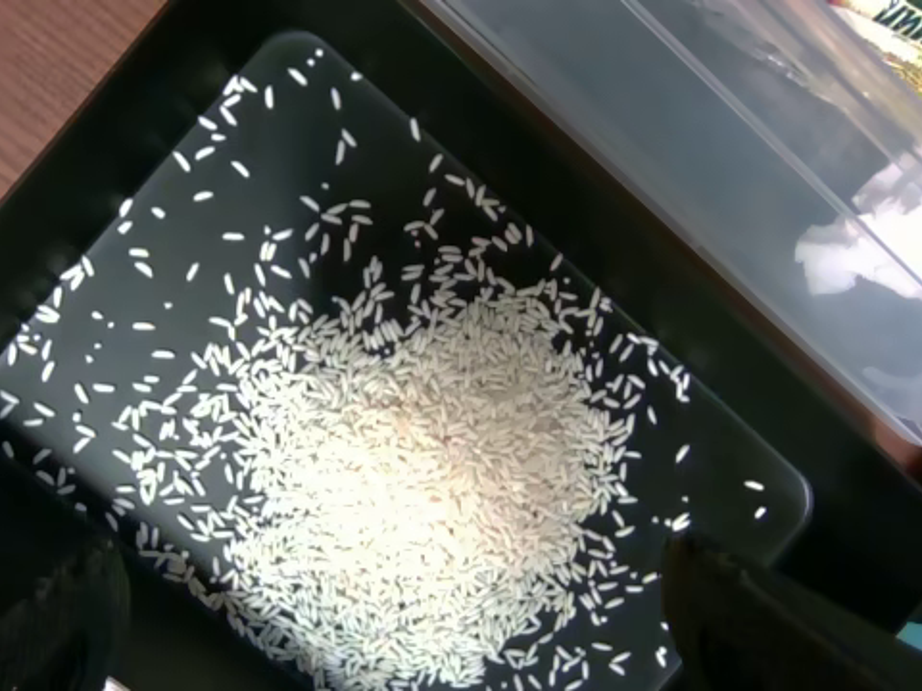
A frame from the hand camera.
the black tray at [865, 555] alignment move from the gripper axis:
155 mm right; 76 mm down
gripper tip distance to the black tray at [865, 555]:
190 mm
